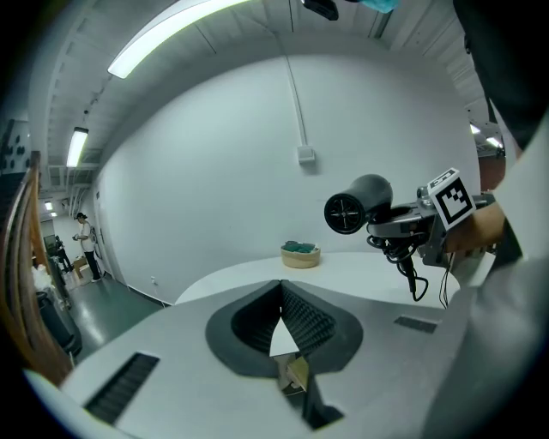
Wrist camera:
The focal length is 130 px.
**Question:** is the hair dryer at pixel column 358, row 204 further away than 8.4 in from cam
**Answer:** no

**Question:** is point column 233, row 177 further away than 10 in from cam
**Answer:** yes

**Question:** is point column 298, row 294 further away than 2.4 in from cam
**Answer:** yes

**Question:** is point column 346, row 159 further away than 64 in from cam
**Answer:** no

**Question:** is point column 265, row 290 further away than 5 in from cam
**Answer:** no

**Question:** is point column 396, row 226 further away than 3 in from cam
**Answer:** yes

